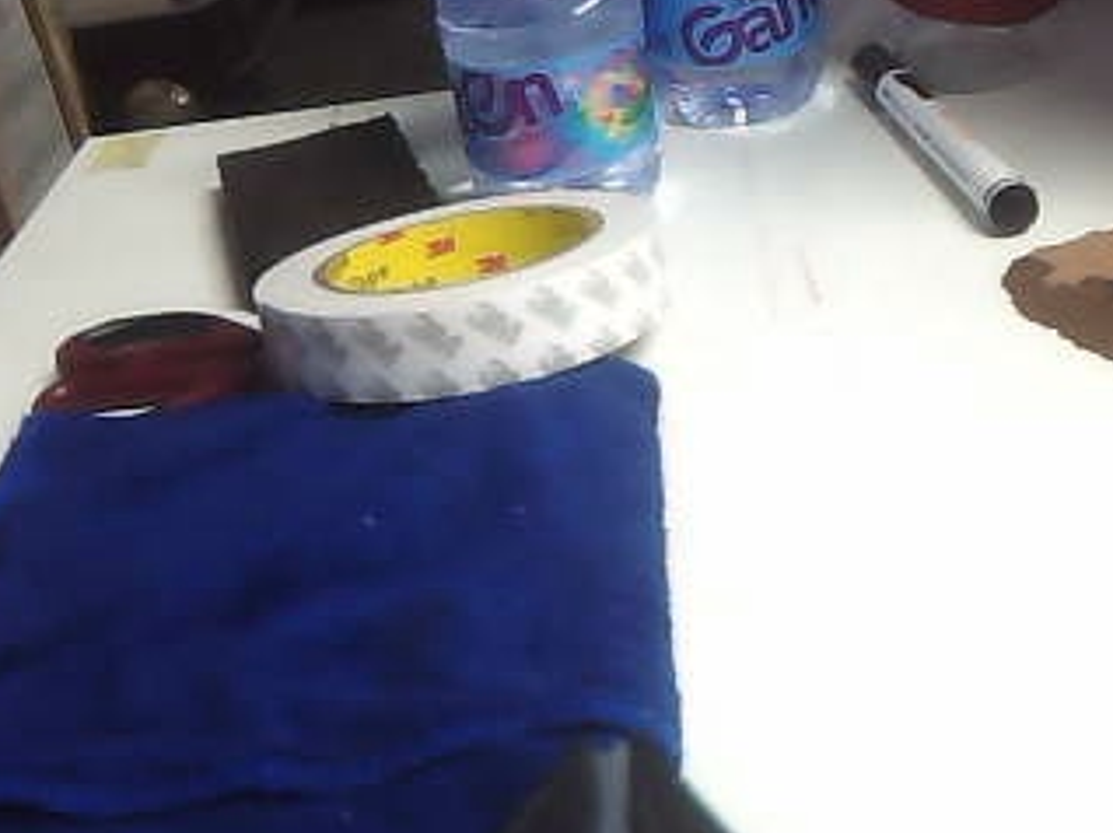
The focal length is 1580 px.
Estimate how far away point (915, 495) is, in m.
0.38
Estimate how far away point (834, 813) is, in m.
0.31
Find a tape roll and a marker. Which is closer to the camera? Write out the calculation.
Tape roll: at (446, 302), depth ≈ 40.7 cm
Marker: at (995, 197), depth ≈ 48.3 cm
Compare the depths: 40.7 < 48.3
Answer: tape roll
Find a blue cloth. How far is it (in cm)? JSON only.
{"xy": [64, 810], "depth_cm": 30.8}
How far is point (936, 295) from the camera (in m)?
0.46
